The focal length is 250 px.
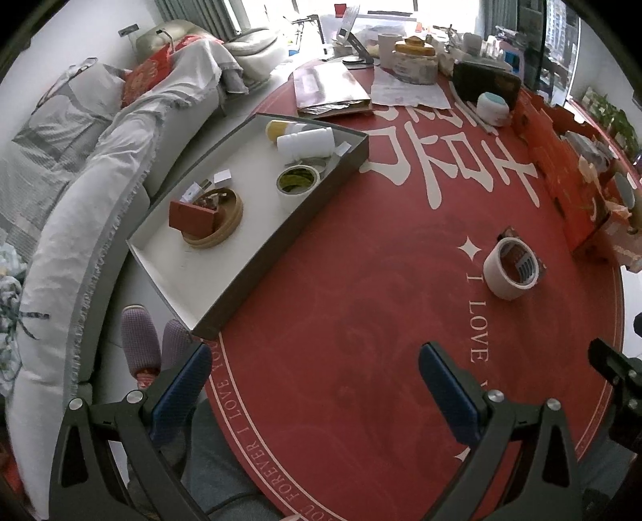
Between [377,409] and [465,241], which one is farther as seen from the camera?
[465,241]

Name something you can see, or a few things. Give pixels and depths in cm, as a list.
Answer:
- white cylindrical bottle (307, 144): 27.0 cm
- red box (193, 219): 25.1 cm

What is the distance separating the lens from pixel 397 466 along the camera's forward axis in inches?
5.72

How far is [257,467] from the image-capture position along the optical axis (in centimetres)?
16.3

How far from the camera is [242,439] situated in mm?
176

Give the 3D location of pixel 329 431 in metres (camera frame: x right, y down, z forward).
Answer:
(0.012, 0.127, 0.170)

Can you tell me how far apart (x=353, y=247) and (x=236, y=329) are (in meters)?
0.137

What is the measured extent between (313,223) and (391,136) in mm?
190

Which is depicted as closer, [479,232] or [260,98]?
[479,232]

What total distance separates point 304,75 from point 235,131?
0.889ft

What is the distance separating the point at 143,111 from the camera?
0.686 meters

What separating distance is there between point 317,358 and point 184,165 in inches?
55.14

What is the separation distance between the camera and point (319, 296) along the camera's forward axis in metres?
0.221

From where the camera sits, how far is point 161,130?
771 millimetres

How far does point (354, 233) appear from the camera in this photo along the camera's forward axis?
0.243 meters

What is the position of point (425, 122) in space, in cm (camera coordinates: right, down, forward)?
(17.8, -24.4, 31.3)

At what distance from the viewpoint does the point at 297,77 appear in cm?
42.8
